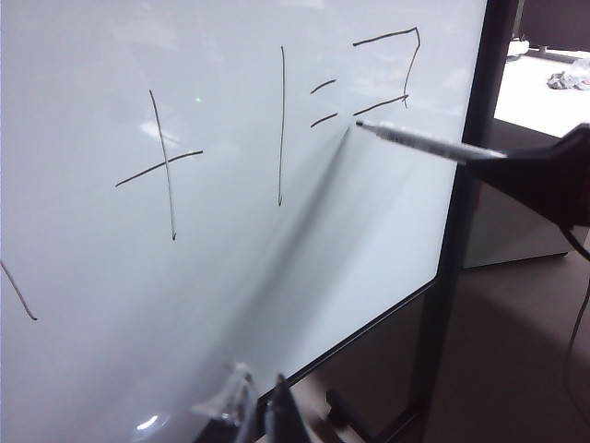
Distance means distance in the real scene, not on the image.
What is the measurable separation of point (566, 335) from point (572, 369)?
0.446 ft

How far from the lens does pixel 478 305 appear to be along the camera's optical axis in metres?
1.450

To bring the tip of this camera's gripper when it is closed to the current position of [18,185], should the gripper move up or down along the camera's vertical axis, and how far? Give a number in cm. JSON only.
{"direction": "up", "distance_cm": 5.8}

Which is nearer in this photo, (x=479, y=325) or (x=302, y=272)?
(x=302, y=272)

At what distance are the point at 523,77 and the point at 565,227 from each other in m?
1.136

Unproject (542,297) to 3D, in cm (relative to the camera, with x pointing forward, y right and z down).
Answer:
(146.3, 83.3, 26.1)

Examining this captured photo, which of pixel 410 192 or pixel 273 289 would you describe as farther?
pixel 410 192

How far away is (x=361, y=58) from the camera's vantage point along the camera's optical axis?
1.165 ft

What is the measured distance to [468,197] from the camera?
0.552 meters

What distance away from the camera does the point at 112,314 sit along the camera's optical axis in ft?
0.986

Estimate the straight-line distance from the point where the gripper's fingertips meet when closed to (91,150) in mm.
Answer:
207

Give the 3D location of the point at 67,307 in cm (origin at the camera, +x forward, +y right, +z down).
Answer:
(27.7, -15.5, 5.6)

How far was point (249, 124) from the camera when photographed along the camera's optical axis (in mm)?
309

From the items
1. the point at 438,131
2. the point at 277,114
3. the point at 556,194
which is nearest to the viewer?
the point at 556,194

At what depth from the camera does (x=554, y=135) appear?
33.81 inches

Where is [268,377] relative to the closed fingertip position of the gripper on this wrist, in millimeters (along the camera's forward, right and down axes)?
(358, -28, 130)

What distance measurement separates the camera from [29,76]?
0.700ft

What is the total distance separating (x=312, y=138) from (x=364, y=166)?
81mm

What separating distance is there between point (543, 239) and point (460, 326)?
20.09 inches

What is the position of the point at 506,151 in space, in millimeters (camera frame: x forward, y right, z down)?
(311, 151, -52)

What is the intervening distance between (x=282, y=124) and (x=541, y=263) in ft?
5.278

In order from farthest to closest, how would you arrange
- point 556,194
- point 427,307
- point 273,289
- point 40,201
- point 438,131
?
point 427,307 → point 438,131 → point 273,289 → point 556,194 → point 40,201

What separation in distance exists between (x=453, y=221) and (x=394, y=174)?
0.555 feet

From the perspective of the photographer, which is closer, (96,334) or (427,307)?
(96,334)

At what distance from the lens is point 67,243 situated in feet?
0.853

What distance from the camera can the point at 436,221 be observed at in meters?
0.556

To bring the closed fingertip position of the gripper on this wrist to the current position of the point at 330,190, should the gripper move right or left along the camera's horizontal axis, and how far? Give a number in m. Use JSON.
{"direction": "right", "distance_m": 0.035}
